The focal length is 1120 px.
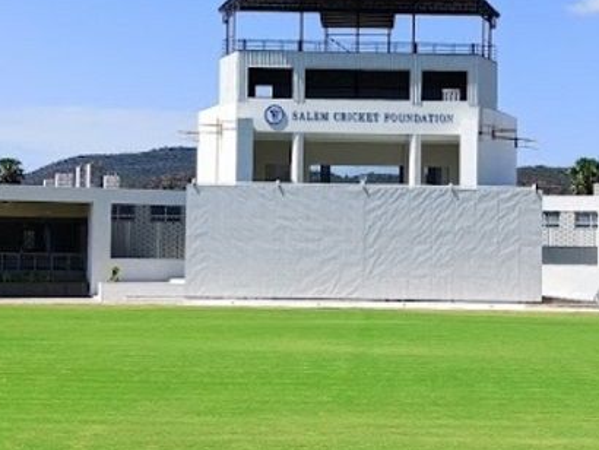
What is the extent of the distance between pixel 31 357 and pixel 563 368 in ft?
32.4

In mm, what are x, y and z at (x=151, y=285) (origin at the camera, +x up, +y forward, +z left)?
(-2598, 48681, 6364)

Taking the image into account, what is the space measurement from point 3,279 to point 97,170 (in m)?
7.81

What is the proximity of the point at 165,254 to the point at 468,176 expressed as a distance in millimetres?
14629

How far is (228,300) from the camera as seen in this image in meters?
46.9

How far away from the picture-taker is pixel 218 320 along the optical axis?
112 ft

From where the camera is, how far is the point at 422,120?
5283cm

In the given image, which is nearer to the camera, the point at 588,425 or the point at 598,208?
the point at 588,425

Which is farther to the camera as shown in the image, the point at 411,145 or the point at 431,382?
the point at 411,145

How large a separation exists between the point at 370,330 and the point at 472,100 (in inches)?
991

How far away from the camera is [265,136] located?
53941mm

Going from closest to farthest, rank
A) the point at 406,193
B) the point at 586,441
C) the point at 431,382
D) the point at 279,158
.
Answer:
the point at 586,441, the point at 431,382, the point at 406,193, the point at 279,158

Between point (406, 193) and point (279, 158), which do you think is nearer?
point (406, 193)

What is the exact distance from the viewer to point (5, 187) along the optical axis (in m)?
49.9

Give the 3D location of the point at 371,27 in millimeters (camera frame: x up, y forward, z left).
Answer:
(9685, 54525, -3537)

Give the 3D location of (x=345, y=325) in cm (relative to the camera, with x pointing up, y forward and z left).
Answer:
(-291, 3269, -134)

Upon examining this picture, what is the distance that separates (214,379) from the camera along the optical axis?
59.3 ft

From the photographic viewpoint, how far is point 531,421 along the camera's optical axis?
545 inches

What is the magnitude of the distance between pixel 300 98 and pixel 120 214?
391 inches

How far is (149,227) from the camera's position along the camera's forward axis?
5258cm

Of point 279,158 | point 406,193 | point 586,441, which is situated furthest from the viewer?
point 279,158

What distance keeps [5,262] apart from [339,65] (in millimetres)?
18131

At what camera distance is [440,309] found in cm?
4318
